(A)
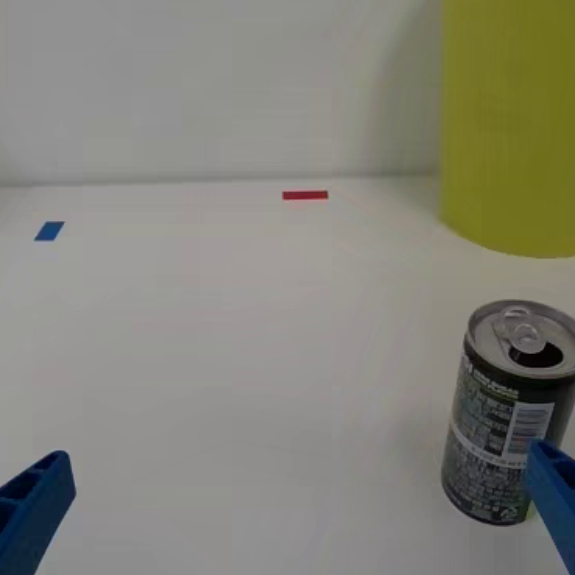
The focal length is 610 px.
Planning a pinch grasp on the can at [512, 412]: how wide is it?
About 5 cm, judging by the image.

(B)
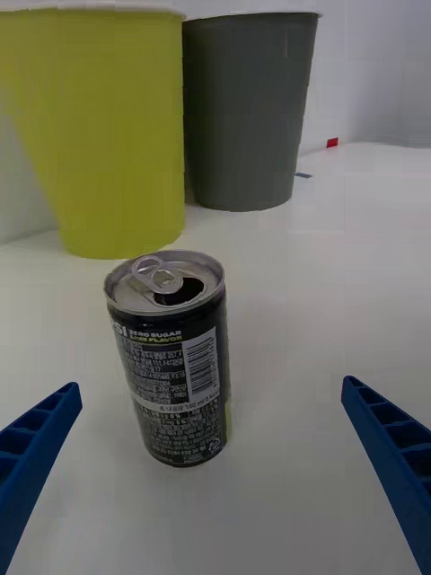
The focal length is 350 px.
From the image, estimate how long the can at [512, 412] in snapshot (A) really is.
I make the can at [512, 412] in snapshot (A) about 11 cm.

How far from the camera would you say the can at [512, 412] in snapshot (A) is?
The camera is 26 cm from the can at [512, 412] in snapshot (A).

